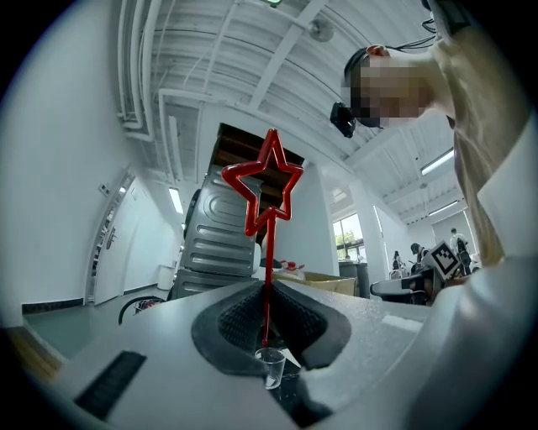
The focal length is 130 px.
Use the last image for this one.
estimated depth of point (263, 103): 1.21 metres
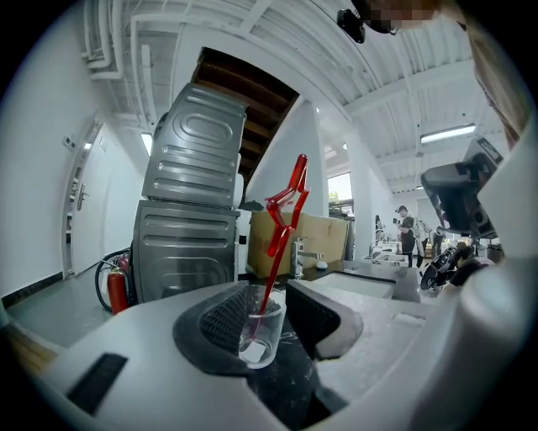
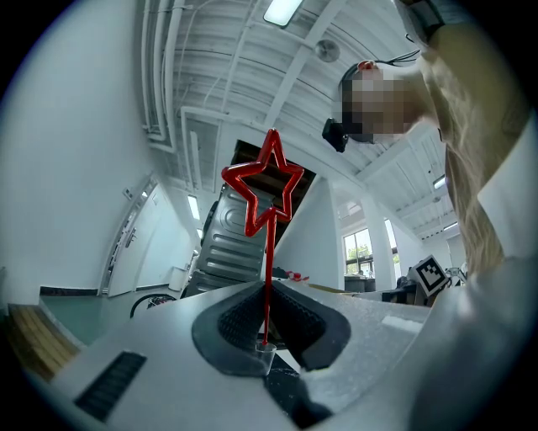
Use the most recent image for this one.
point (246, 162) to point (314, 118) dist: 1.10 metres
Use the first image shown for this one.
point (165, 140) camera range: 1.27 metres
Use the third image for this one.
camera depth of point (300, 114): 1.28 metres
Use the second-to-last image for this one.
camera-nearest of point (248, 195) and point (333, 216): point (333, 216)
